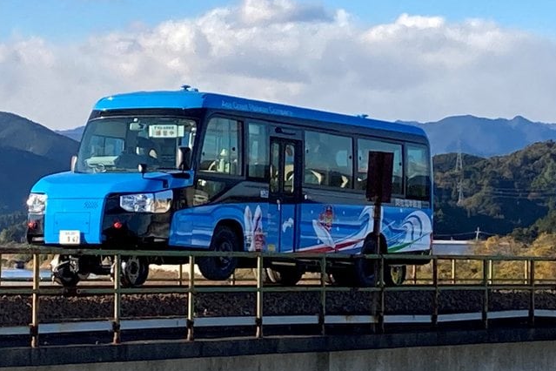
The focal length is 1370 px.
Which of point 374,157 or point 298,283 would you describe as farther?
point 298,283

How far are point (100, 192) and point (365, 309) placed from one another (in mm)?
4460

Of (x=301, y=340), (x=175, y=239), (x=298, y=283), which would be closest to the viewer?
(x=301, y=340)

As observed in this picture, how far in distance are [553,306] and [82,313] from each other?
471 inches

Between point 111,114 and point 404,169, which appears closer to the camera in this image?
point 111,114

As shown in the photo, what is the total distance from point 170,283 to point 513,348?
5.88 m

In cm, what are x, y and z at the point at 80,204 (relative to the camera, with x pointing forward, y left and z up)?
(2013, 290, -27)

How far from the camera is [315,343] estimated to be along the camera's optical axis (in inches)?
649

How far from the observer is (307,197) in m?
24.2

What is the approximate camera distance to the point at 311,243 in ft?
79.1

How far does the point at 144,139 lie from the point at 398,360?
5.99m

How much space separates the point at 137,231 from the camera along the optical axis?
65.6 feet

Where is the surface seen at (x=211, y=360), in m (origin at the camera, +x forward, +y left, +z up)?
(15.58, 0.76, -1.97)

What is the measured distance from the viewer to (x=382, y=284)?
738 inches

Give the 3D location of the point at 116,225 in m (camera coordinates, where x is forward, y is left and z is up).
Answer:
(19.89, 2.34, -0.57)

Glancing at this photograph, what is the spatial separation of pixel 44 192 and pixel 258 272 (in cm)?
508

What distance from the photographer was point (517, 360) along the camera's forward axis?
66.4 ft

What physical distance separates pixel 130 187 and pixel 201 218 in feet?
4.50

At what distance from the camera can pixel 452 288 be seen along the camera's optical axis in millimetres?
20804

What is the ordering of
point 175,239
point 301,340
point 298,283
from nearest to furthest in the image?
1. point 301,340
2. point 175,239
3. point 298,283

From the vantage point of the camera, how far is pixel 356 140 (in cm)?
2602

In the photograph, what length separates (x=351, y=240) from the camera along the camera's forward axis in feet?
83.2

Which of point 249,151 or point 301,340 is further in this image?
point 249,151
